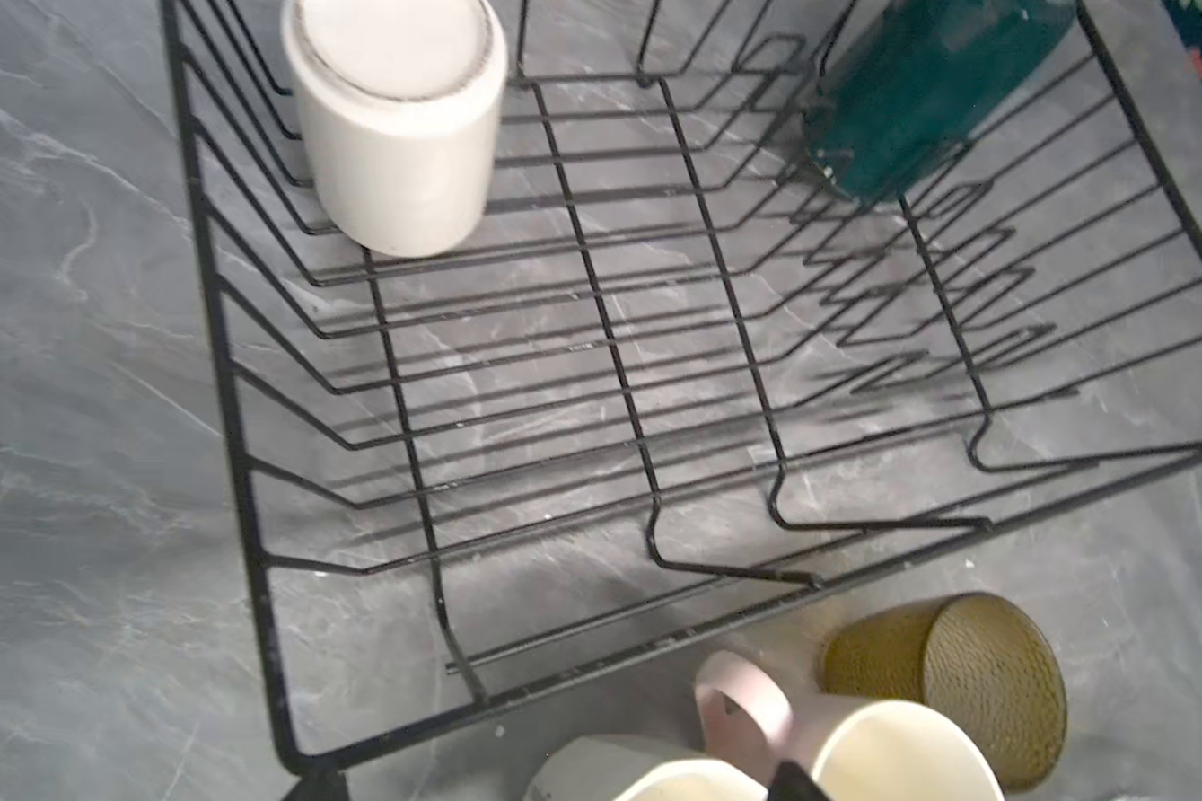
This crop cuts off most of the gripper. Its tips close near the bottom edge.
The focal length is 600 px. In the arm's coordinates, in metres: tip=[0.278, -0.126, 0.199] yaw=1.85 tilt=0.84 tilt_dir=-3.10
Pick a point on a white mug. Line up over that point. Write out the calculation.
White mug: pixel (903, 772)
Spot straight below the gripper: (464, 720)
Error right in the picture ≈ 0.160 m
Error up in the picture ≈ -0.017 m
Picture right, in the arm's axes = (cos(yaw), sin(yaw)) = (cos(1.85), sin(1.85)) = (-0.276, 0.961)
Picture up, in the arm's axes = (-sin(yaw), cos(yaw)) = (-0.961, -0.276)
Move = error right * picture right + error up * picture up = 0.160 * (-0.276, 0.961) + (-0.017) * (-0.961, -0.276) = (-0.028, 0.158) m
Target = tip + move = (0.278, -0.126) + (-0.028, 0.158) = (0.250, 0.032) m
Distance to move = sqrt((-0.028)^2 + 0.158^2) = 0.160 m
Lined up before the move (within 0.02 m)? 0.160 >= 0.02, so no
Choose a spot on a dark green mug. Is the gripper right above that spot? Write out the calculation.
Dark green mug: pixel (981, 16)
Spot straight below the gripper: (464, 720)
Error right in the picture ≈ 0.214 m
Error up in the picture ≈ 0.290 m
Picture right, in the arm's axes = (cos(yaw), sin(yaw)) = (cos(1.85), sin(1.85)) = (-0.276, 0.961)
Picture up, in the arm's axes = (-sin(yaw), cos(yaw)) = (-0.961, -0.276)
Move = error right * picture right + error up * picture up = 0.214 * (-0.276, 0.961) + 0.290 * (-0.961, -0.276) = (-0.338, 0.126) m
Target = tip + move = (0.278, -0.126) + (-0.338, 0.126) = (-0.060, 0.000) m
Distance to move = sqrt((-0.338)^2 + 0.126^2) = 0.361 m
Lined up (within 0.02 m)? 0.361 >= 0.02, so no
